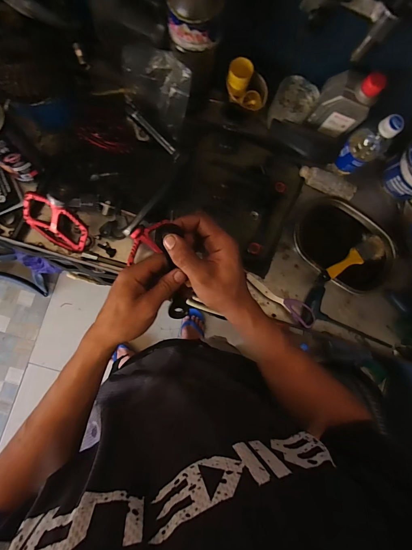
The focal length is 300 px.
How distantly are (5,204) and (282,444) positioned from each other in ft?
1.862

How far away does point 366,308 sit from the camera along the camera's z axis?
2.029 feet

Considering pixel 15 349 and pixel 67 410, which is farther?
pixel 15 349

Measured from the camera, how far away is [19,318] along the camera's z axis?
131.0cm

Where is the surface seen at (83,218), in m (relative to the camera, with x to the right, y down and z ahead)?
(-0.235, -0.107, 0.569)

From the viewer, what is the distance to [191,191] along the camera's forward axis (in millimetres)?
565

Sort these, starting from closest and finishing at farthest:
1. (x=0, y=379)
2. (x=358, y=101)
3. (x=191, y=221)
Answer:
(x=191, y=221), (x=358, y=101), (x=0, y=379)

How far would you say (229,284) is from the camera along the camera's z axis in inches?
13.30

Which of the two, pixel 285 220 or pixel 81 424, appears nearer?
pixel 81 424

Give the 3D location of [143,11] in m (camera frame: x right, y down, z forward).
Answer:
(-0.091, -0.381, 0.430)

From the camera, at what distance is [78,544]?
18.2cm

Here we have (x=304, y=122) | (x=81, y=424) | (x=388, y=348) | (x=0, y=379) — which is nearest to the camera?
(x=81, y=424)

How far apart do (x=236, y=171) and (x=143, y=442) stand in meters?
0.496

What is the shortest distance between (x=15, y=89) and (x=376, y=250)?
2.244 feet

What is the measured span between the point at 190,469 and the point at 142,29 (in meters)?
0.569

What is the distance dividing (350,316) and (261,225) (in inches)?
10.41

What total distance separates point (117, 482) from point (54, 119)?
2.006 feet

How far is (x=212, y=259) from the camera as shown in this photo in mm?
338

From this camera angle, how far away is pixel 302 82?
1.742 feet

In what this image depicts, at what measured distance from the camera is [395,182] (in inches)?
23.58

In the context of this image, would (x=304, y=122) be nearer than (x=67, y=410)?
No

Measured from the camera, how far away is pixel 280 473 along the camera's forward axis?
20.8cm

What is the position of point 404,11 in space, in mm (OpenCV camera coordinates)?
(248, -329, 371)
